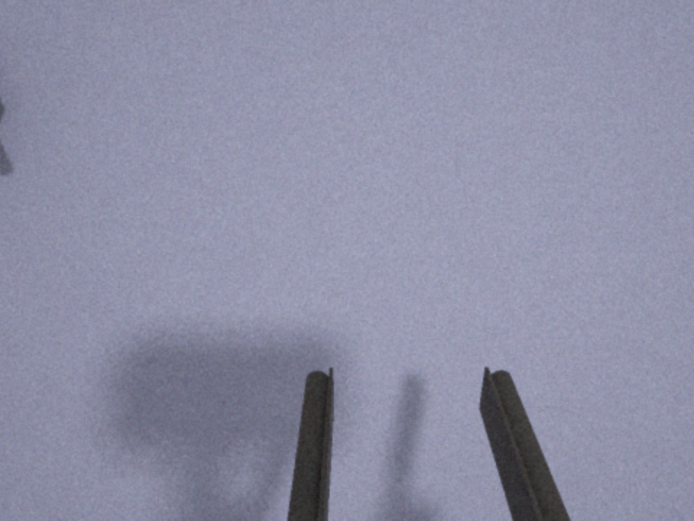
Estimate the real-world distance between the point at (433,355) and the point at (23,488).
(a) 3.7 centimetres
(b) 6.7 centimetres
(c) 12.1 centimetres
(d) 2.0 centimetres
(c) 12.1 centimetres

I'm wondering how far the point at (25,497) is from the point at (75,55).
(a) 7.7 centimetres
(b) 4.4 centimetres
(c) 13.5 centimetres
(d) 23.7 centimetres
(c) 13.5 centimetres

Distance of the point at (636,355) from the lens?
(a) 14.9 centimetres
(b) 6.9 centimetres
(a) 14.9 centimetres

